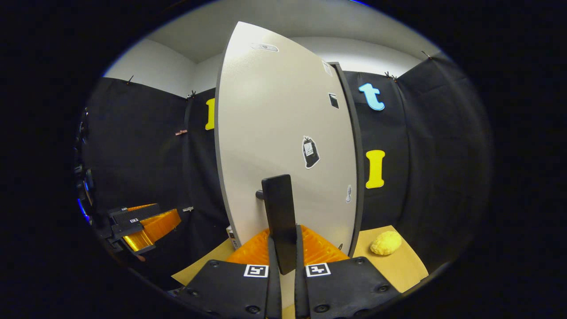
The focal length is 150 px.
Tell me by how much the spot at pixel <192, 180> is farther from the camera than the spot at pixel <278, 219>. (Unit: meters) Round it. -> 0.72 metres
Tell me by how much the spot at pixel <342, 146> is farther from the camera than the spot at pixel <267, 98>. (Unit: meters) Round it. -> 0.13 metres
Tell me by how much the spot at pixel <328, 177> is farther from the camera than the spot at pixel <226, 199>. (Unit: meters) Round it. -> 0.12 metres
Range to the spot at pixel <244, 152>, in meters? Round it. -> 0.14 metres
